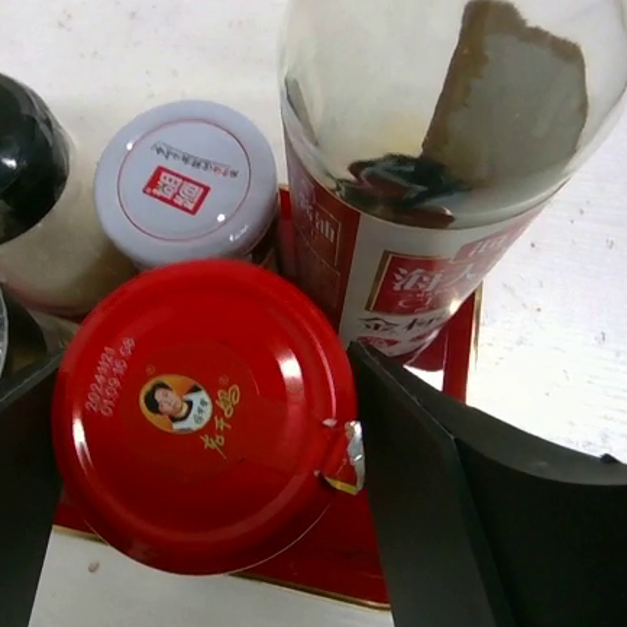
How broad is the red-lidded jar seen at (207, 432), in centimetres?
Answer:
That'd be about 6.1 cm.
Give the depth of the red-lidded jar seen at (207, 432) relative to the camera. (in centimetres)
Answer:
11.0 cm from the camera.
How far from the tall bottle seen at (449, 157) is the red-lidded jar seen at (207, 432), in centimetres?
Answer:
Best guess: 6.7 cm.
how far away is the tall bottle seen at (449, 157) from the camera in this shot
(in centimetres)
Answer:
Depth: 9.9 cm.
